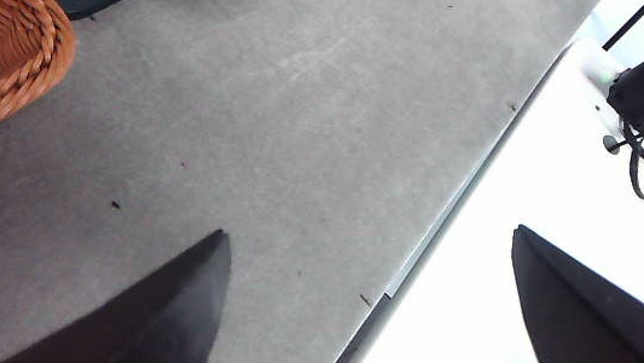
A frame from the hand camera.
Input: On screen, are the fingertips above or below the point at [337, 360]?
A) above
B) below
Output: A) above
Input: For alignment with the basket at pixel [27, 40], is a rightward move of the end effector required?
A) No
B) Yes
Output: A) No
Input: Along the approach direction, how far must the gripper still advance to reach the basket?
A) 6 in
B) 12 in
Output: A) 6 in
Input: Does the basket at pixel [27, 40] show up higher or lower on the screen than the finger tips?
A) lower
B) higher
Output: B) higher
